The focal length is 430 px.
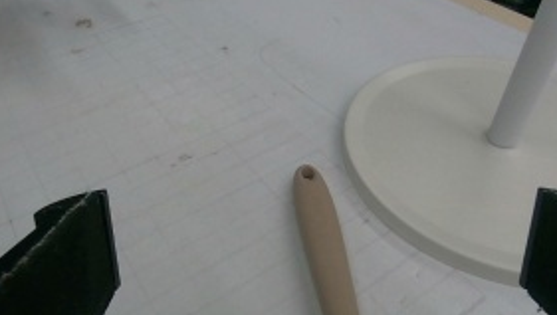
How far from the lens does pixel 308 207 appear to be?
0.242m

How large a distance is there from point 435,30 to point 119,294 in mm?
360

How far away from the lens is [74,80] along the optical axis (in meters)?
0.364

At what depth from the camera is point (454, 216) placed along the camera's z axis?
0.767ft

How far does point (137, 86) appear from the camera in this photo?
356 millimetres

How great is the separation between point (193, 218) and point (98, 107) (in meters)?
0.144

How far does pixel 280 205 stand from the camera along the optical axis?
0.848 feet

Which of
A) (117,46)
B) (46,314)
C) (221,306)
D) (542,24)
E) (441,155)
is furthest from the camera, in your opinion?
(117,46)

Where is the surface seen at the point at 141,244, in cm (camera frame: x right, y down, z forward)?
(-7.7, 4.9, 23.8)

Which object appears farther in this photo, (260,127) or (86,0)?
(86,0)

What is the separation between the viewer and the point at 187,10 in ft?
1.500

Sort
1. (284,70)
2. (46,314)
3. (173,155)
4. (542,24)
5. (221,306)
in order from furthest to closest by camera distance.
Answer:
(284,70) → (173,155) → (542,24) → (221,306) → (46,314)

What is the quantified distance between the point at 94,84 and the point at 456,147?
0.930 feet

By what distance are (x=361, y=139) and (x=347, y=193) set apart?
0.135ft

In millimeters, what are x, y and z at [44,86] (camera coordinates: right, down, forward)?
(-194, -59, 357)

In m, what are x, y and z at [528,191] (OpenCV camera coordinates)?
(0.143, 0.020, 0.248)

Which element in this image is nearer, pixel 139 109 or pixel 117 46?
pixel 139 109

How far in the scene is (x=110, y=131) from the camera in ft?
1.027

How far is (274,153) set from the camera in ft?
0.960

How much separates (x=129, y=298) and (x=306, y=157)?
0.140 m

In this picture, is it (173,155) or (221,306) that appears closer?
(221,306)

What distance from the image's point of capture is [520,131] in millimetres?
273

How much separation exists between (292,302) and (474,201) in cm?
11.8
